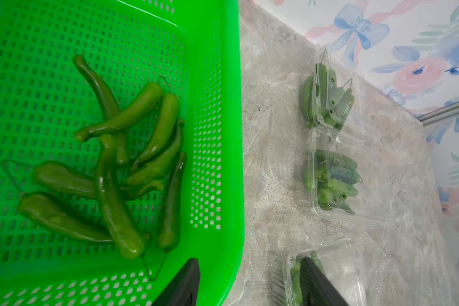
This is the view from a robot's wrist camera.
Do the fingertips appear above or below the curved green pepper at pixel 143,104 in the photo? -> below
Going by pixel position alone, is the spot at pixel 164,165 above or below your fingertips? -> above
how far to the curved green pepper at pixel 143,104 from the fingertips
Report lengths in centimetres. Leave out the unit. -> 18.4
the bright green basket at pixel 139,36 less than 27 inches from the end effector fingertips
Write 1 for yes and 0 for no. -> 1
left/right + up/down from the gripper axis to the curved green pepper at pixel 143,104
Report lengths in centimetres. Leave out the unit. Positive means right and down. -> [-11.4, -5.1]
